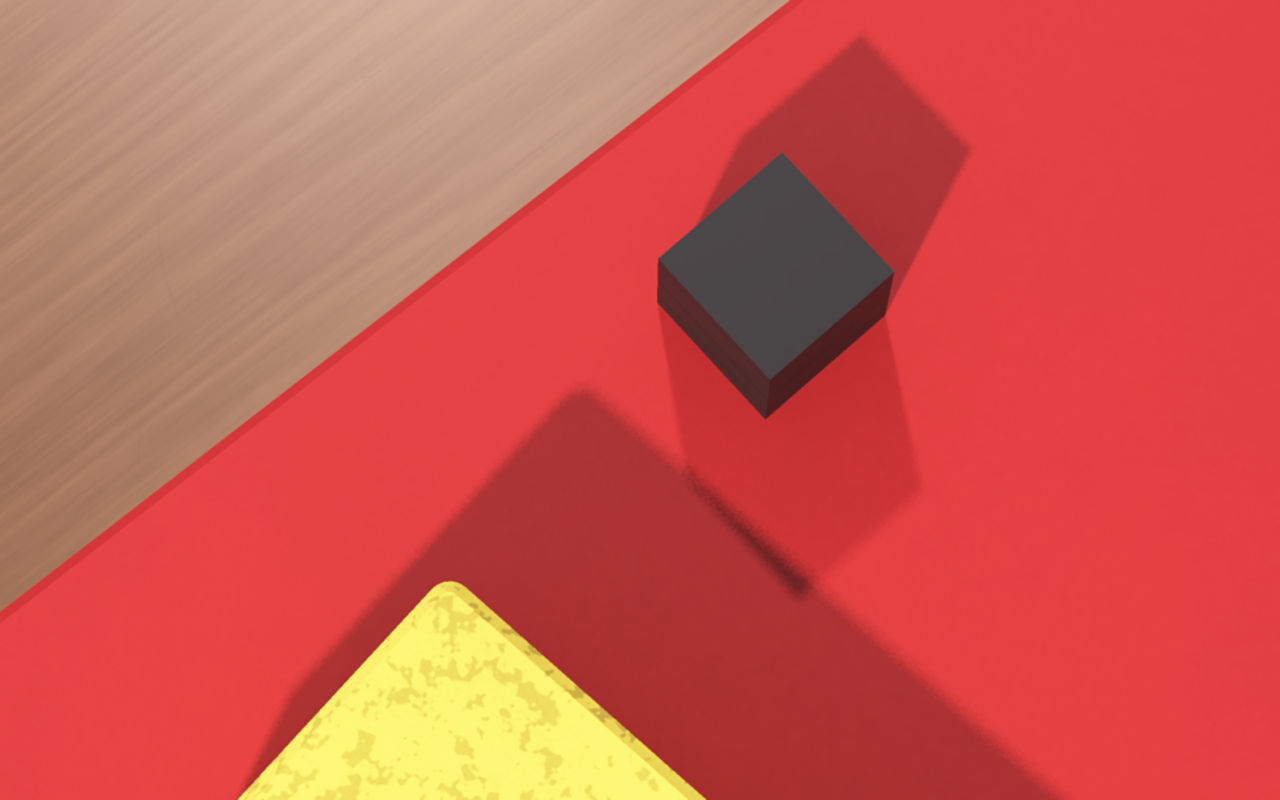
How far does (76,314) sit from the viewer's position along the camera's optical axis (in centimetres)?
149.8

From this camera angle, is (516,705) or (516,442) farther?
(516,442)

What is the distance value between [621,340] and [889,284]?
0.046m

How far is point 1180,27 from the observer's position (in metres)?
0.735

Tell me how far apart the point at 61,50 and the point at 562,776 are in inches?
35.04

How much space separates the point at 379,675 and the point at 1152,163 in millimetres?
155

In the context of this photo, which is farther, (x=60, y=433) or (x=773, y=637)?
(x=60, y=433)

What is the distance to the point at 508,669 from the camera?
670mm

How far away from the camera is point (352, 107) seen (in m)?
1.516

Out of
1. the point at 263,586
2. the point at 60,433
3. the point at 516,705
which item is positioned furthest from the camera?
the point at 60,433

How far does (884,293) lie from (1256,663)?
0.082 m

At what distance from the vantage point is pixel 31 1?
152.4 cm

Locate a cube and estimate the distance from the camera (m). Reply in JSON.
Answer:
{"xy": [773, 285], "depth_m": 0.698}

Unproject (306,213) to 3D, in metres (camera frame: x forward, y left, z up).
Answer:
(1.507, 0.110, 0.062)

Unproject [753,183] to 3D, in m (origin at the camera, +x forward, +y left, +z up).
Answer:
(0.702, -0.017, 0.033)

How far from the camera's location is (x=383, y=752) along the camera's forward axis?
2.187 ft

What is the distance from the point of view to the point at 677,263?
699mm

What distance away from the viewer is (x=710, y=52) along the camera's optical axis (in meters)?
1.521
